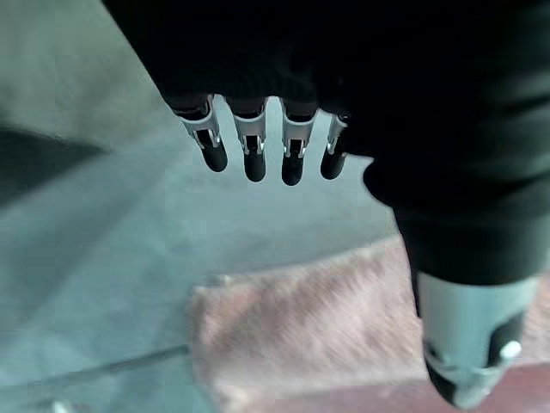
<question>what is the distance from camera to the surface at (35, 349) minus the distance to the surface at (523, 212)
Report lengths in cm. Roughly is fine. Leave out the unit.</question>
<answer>33</answer>
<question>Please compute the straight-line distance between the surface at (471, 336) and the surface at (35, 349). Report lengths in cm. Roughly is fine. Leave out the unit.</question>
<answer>53</answer>
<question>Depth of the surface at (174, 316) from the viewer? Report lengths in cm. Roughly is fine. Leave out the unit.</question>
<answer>33</answer>
